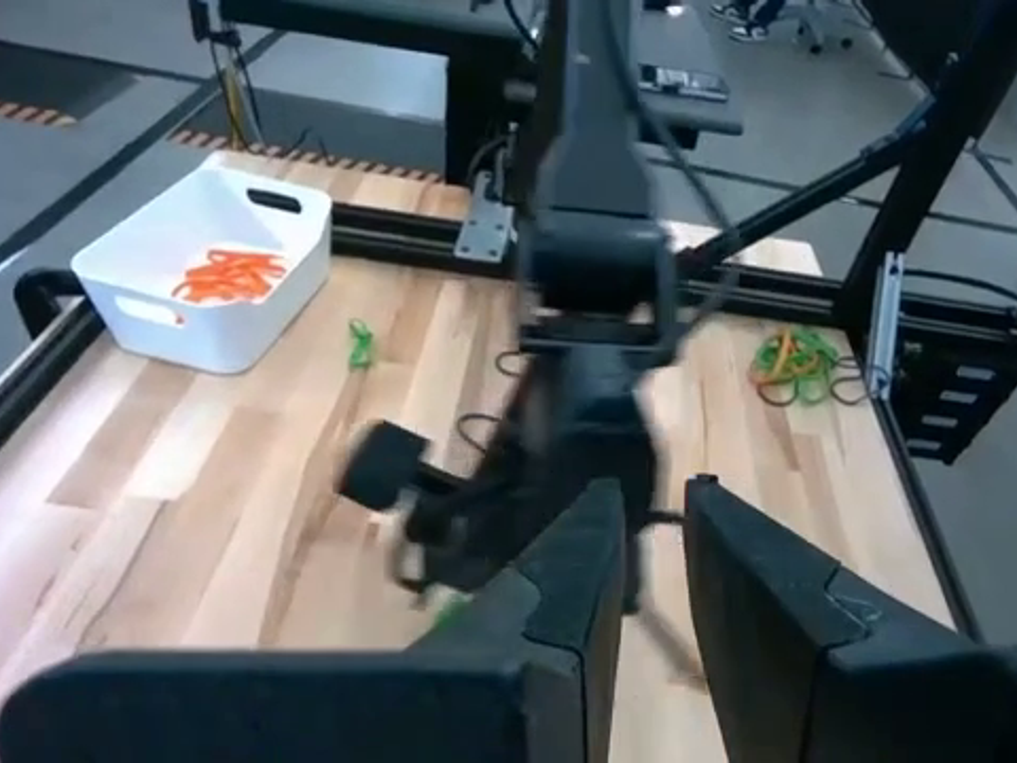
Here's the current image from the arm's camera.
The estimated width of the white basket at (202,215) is 22.5 centimetres.
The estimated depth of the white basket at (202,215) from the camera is 66.8 centimetres.
